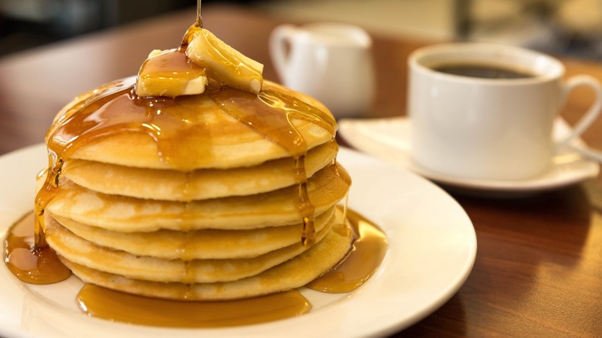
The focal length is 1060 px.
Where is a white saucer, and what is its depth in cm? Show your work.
Location: (400, 154)
Edges: (338, 131), (595, 175)
Apparent size = sqrt((595 - 338)^2 + (175 - 131)^2) = 261 px
Actual size ≈ 15.1 cm
Depth = focal length * actual size / apparent size = 1060 * 15.1 / 261 = 61.3 cm
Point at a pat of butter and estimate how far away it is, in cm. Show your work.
Location: (224, 62)
Edges: (189, 38), (261, 86)
Apparent size = sqrt((261 - 189)^2 + (86 - 38)^2) = 87 px
Actual size ≈ 3.6 cm
Depth = focal length * actual size / apparent size = 1060 * 3.6 / 87 = 43.9 cm
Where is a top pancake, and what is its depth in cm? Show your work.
Location: (190, 126)
Edges: (49, 131), (333, 124)
Apparent size = sqrt((333 - 49)^2 + (131 - 124)^2) = 284 px
Actual size ≈ 11.3 cm
Depth = focal length * actual size / apparent size = 1060 * 11.3 / 284 = 42.2 cm
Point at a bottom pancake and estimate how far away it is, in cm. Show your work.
Location: (237, 287)
Edges: (79, 278), (346, 255)
Apparent size = sqrt((346 - 79)^2 + (278 - 255)^2) = 268 px
Actual size ≈ 10.8 cm
Depth = focal length * actual size / apparent size = 1060 * 10.8 / 268 = 42.7 cm
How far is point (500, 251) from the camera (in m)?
0.495
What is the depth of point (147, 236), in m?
0.416
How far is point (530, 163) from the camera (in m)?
0.573
